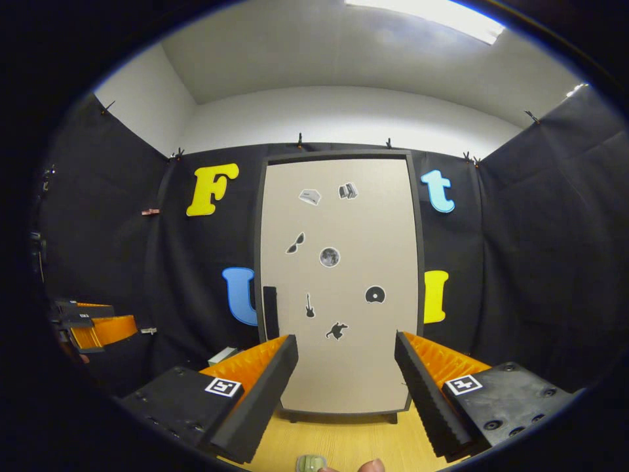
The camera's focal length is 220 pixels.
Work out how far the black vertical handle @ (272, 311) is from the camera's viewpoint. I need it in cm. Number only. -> 43.6
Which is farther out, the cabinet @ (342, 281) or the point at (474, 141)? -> point at (474, 141)
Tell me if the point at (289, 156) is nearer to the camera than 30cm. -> no
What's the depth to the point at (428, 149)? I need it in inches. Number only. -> 52.6
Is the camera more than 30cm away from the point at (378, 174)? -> yes
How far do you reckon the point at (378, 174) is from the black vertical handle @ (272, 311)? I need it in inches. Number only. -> 17.2
